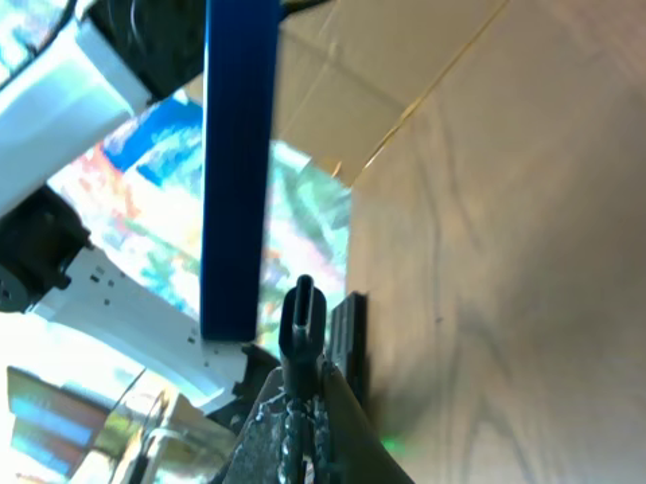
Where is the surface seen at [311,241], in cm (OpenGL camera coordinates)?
(-3.1, 0.2, -109.8)

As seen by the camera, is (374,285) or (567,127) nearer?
(567,127)

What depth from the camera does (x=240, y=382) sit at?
1.422 ft

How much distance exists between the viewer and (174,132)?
930 mm

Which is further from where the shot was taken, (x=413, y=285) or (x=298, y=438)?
(x=413, y=285)

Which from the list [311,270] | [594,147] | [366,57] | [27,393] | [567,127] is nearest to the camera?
[594,147]

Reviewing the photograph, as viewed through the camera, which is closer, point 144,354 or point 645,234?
point 645,234

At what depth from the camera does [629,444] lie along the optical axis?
10.42 inches

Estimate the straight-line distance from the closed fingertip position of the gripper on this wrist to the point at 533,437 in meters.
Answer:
0.290

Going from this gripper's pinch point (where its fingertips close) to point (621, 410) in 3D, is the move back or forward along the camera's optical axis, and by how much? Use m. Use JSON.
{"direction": "forward", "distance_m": 0.182}

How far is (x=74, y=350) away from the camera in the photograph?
155.4cm

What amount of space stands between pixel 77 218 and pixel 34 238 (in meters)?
0.048

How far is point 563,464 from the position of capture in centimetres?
29.1

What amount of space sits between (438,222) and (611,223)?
233 mm

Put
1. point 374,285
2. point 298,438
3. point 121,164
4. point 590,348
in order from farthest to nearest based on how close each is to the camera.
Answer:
point 121,164, point 374,285, point 590,348, point 298,438

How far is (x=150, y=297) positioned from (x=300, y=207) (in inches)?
25.67

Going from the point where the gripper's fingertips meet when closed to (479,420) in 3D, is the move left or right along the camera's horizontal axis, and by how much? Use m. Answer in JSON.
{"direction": "right", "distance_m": 0.134}

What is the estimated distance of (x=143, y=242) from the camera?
117.1 cm

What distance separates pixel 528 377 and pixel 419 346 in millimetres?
147

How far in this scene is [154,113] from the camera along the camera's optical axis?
0.904 metres

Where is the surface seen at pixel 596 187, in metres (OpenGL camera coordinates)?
(0.223, 0.045, -0.370)

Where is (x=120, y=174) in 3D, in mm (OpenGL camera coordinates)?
(-488, 163, -1017)

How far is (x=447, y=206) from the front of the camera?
0.563 m

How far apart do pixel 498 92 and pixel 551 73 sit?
0.085 metres

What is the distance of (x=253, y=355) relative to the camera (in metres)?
0.456

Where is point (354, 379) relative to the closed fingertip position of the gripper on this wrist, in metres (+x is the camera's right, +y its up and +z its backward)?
(0.045, -0.136, -0.449)

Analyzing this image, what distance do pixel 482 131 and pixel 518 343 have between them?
30.6cm
